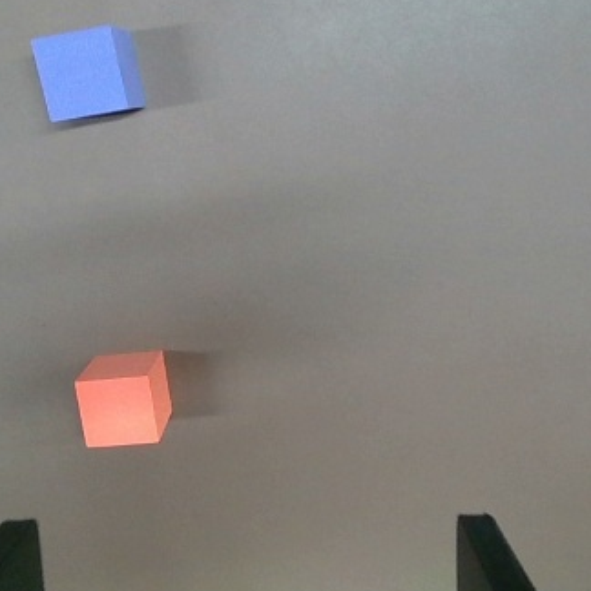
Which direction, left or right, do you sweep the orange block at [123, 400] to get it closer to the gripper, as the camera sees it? Right
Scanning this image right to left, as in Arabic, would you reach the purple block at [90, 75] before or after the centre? After
